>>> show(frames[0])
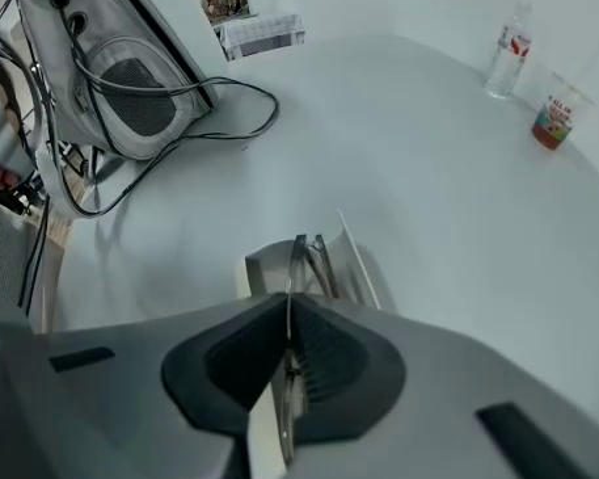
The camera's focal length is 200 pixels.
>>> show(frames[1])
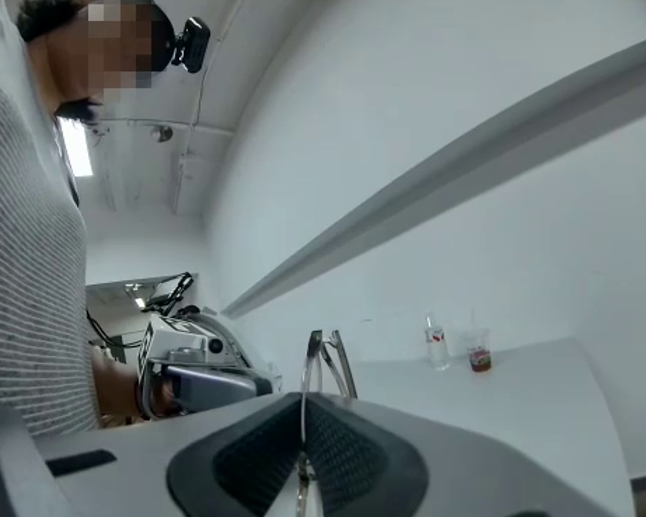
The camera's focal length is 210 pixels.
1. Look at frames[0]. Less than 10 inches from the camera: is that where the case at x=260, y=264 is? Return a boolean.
True
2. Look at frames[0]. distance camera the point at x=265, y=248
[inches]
6.4 inches
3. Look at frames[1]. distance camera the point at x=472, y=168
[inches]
27.7 inches
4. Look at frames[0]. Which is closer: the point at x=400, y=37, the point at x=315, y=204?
The point at x=315, y=204
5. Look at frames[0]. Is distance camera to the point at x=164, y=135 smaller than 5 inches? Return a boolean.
False
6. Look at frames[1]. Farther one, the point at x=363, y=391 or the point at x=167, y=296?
The point at x=363, y=391
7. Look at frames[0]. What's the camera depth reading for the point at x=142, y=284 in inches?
6.9 inches
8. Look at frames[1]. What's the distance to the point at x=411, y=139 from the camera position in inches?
28.8 inches
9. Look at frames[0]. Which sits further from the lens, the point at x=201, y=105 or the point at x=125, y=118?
The point at x=201, y=105
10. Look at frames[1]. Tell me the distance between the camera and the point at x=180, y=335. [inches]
7.4 inches
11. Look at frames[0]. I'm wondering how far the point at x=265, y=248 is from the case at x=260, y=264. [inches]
0.6 inches
